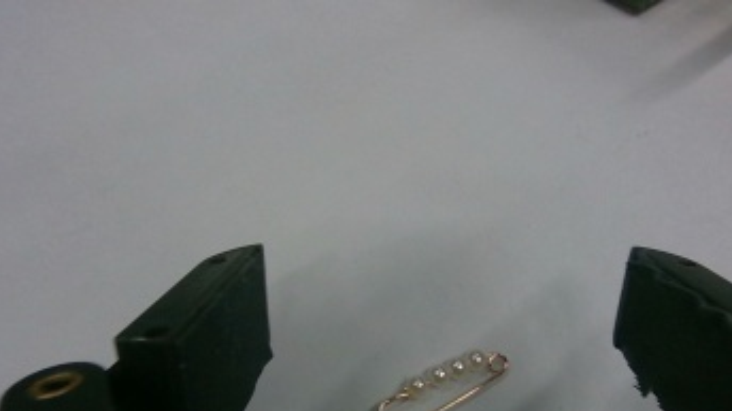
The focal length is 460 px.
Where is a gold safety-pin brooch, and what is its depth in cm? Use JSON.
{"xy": [477, 363], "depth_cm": 13.0}
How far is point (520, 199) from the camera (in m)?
0.16
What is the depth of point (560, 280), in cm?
14.4
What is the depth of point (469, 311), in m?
0.14
